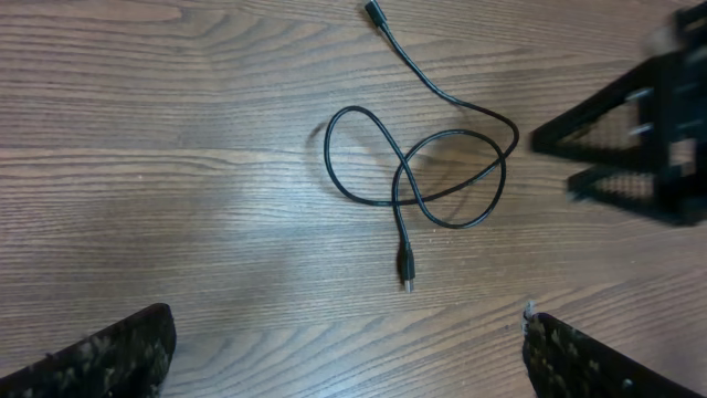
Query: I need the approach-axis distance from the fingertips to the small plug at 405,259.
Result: 22.1 centimetres
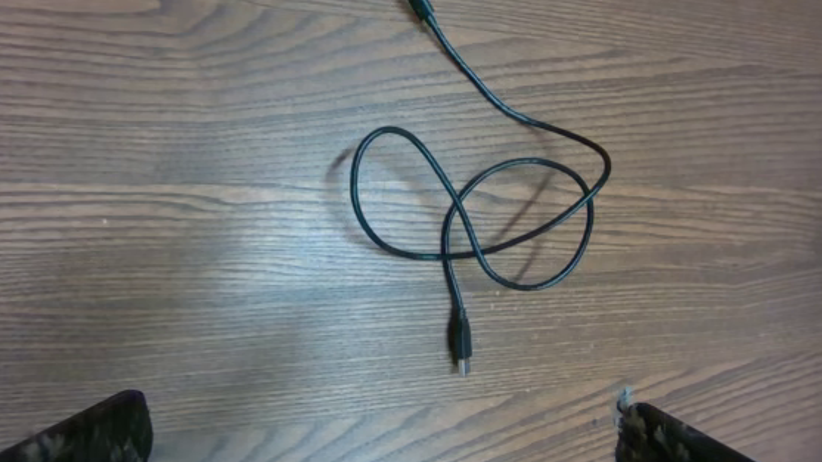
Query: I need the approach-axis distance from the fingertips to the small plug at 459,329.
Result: 22.1 centimetres
